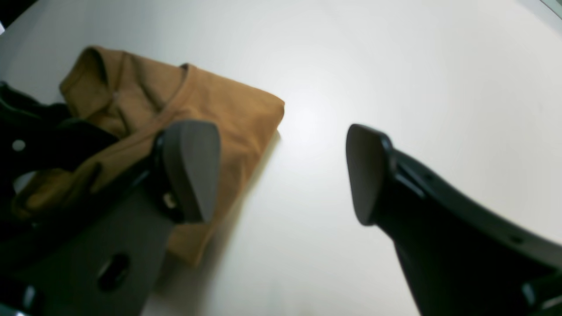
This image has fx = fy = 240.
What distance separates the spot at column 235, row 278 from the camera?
Around 0.196m.
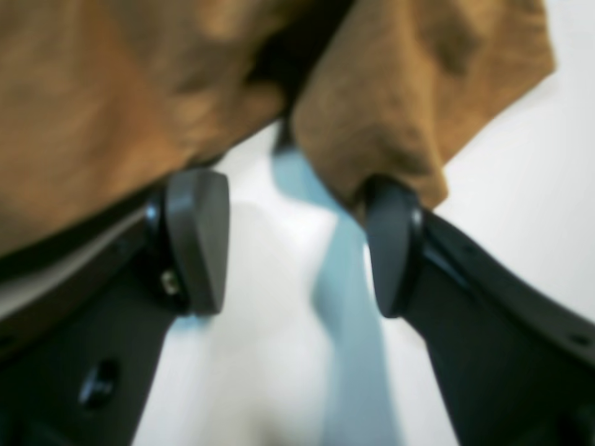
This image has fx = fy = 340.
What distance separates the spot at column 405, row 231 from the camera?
Around 0.083m.
